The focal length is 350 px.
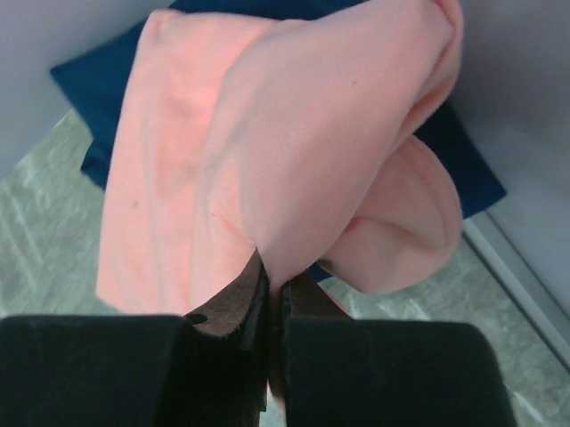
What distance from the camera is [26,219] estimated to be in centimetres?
29.3

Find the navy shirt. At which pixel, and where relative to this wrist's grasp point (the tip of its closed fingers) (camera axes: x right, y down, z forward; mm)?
(98, 76), offset (-128, -112, 89)

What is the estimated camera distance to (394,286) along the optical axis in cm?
16.2

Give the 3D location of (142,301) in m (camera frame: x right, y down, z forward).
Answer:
(-0.093, 0.055, 0.215)

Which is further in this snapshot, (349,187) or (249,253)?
(249,253)

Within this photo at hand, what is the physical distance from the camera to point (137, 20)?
248 mm

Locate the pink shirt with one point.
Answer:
(294, 133)

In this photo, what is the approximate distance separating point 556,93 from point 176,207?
0.19 meters

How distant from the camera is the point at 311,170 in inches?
4.30

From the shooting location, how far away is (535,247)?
24.1cm

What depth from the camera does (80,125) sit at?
27.7 cm

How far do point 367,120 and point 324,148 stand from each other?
0.02 m

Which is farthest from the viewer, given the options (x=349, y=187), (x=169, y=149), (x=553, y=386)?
(x=553, y=386)

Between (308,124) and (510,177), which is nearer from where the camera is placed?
(308,124)

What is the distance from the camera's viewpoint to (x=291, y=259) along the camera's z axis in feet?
0.36

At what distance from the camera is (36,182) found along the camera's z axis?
28.7cm

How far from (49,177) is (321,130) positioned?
0.896ft

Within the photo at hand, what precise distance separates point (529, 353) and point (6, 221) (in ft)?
1.44

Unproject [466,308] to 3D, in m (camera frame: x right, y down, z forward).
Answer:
(0.133, 0.074, 0.265)
